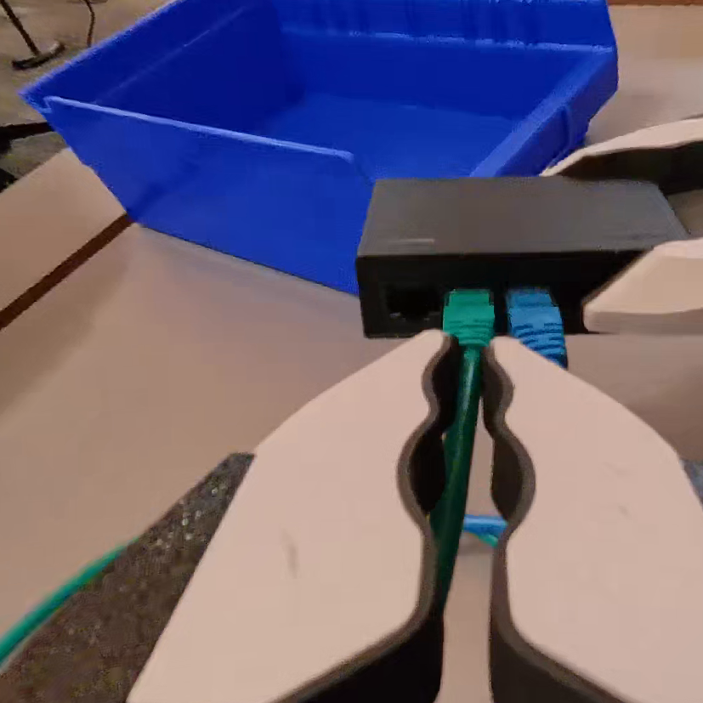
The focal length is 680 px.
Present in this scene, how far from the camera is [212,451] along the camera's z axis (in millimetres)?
343

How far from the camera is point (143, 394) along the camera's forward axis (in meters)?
0.393

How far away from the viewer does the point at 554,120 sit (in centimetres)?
36.5

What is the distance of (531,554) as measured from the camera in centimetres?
7.5

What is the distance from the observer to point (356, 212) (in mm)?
318

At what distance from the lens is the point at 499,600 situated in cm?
7.0
